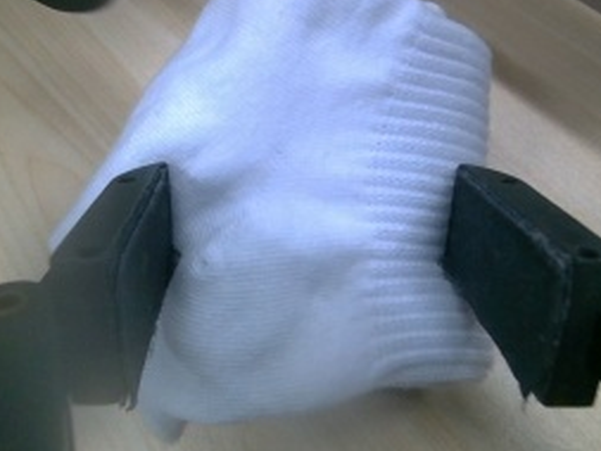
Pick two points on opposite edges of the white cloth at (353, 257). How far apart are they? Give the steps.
Real size ~ 7.2 cm
Opposite edges: (136, 110), (488, 349)
Size in the image = sqrt((488 - 136)**2 + (349 - 110)**2) = 425 px
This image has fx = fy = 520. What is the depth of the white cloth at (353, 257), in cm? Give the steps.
Depth = focal length * real size / size in the image = 520 * 7.2 / 425 = 8.8 cm
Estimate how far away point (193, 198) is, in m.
0.085
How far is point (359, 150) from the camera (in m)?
0.085
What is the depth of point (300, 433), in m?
0.119
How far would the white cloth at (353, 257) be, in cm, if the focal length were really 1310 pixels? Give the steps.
Depth = focal length * real size / size in the image = 1310 * 7.2 / 425 = 22.2 cm
